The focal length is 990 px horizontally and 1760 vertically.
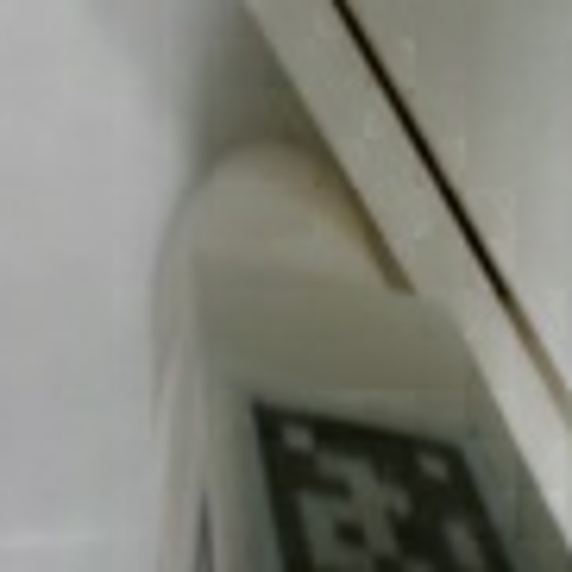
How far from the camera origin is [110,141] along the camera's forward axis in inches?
5.23

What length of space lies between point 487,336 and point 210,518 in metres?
0.049

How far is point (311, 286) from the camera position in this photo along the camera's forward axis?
0.372ft

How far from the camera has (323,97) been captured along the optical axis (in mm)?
109

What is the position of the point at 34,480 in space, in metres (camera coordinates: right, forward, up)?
(-0.036, 0.140, -0.016)

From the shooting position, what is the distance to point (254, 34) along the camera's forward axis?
0.435 ft

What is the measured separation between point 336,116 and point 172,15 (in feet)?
0.101

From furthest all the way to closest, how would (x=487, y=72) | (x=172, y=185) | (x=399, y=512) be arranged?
(x=172, y=185), (x=487, y=72), (x=399, y=512)

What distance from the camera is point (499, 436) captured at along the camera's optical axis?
0.097 m

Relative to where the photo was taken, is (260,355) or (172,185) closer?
(260,355)

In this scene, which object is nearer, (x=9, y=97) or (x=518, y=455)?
(x=518, y=455)

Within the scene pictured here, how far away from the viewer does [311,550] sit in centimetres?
7.5

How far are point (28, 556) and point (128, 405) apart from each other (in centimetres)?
1.9

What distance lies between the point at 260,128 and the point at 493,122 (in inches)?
1.39

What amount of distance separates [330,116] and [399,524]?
0.036 meters

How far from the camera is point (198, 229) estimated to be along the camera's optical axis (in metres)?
0.129

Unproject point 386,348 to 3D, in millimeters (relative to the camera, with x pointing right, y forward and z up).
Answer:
(11, 106, -4)

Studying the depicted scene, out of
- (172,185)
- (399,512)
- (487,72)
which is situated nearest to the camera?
(399,512)

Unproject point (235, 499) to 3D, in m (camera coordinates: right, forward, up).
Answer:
(-0.004, 0.078, -0.009)

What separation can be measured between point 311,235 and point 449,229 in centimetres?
1.8

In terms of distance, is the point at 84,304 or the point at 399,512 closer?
the point at 399,512

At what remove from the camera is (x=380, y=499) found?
0.271 ft

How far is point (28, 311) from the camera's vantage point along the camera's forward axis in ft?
0.444
